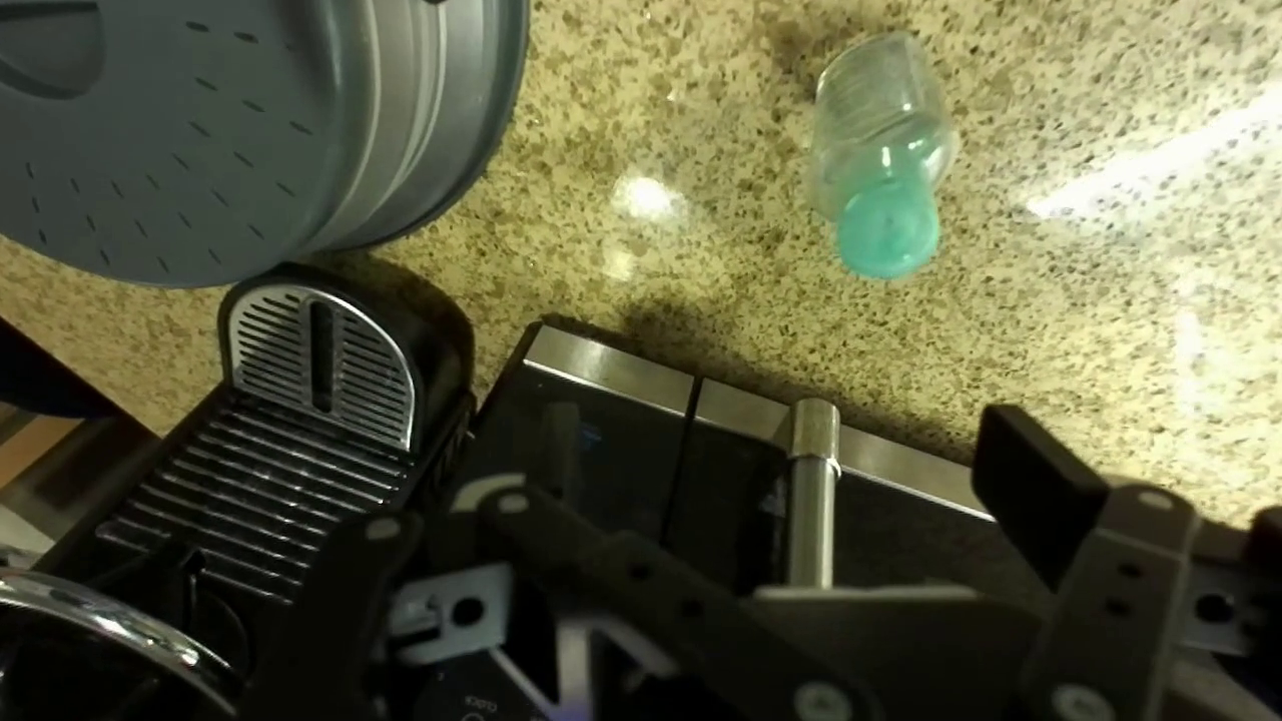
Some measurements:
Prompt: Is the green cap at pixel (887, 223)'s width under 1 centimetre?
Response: no

